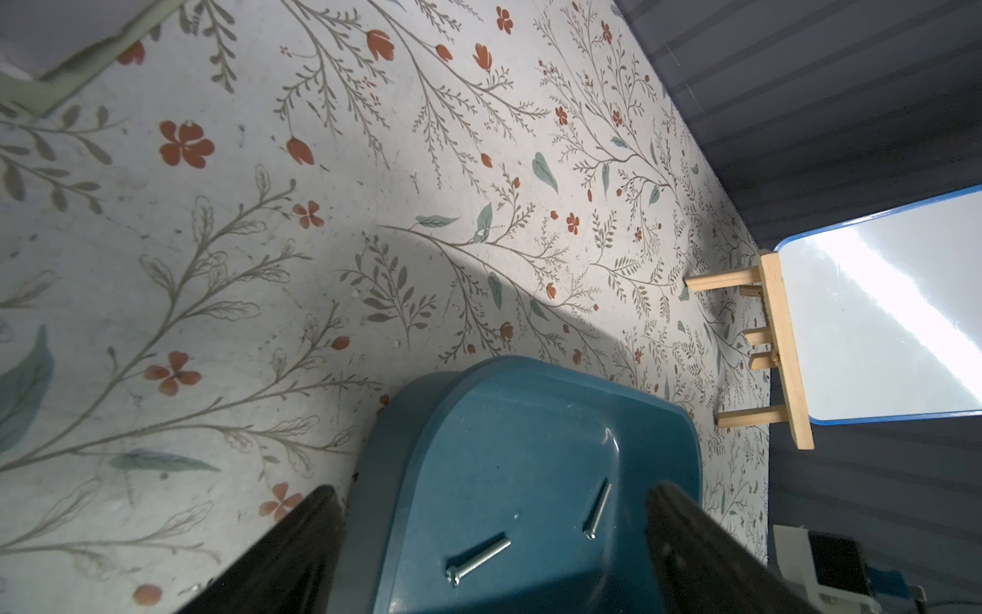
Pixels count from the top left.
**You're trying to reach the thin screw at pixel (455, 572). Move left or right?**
left

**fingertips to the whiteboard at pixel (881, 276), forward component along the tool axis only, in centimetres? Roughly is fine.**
24 centimetres

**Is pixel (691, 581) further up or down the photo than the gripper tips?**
down

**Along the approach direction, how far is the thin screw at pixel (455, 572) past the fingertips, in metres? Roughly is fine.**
0.04 metres

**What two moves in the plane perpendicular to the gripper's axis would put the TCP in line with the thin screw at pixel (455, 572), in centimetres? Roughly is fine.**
left: 2 centimetres, down: 11 centimetres

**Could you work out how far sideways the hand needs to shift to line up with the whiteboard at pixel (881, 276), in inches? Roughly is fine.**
right: 15 inches

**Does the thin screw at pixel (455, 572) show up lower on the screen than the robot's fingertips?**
yes

